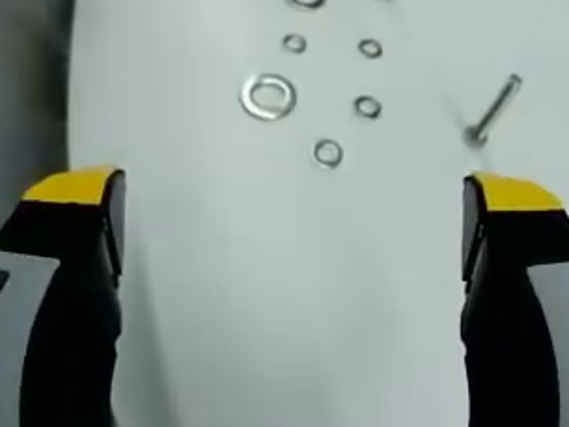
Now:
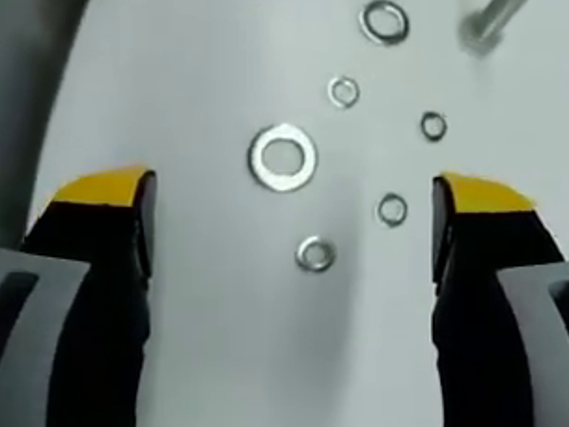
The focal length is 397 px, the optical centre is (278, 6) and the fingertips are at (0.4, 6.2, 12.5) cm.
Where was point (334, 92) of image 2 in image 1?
[286, 45]
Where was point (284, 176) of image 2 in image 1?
[272, 107]
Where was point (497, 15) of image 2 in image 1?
out of view
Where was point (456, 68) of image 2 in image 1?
[371, 10]
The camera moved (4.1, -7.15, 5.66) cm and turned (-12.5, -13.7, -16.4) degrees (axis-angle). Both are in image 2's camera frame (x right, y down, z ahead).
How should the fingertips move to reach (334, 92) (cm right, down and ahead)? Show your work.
Same point in image 1: (286, 45)
Lens distortion: small
With the camera's turn undone = (286, 45) rotated by (12.5, 13.7, 16.4) degrees = (383, -27)
Disparity in y = -27 - 92 = -119 px
Pixels from centre = -27 - 6 = -33 px
Depth = (focal length * move down - pixels from centre * move ahead) / disparity = (397 * (-7.15) - (-33) * 5.66) / (-119) = (-2838.55 - (-186.78)) / (-119) = -2651.77 / (-119) = 22.3 cm
Right of the camera ~ 3.3 cm
Down from the camera ~ 4.9 cm
From the fingertips = (right, down, depth) - fingertips = (3.3, 4.9, 22.3) - (0.4, 6.2, 12.5) = (2.9, -1.3, 9.8) cm
If I closed now, would that point be between the fingertips? no
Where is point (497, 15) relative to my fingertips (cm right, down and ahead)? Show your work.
Same point in image 1: out of view, so can't triangulate
Estimated depth ~ 22.0 cm
Right of the camera ~ 13.6 cm
Down from the camera ~ 0.6 cm
From the fingertips = (right, down, depth) - fingertips = (13.6, 0.6, 22.0) - (0.4, 6.2, 12.5) = (13.2, -5.6, 9.5) cm
If I closed now, would that point be between the fingertips? no
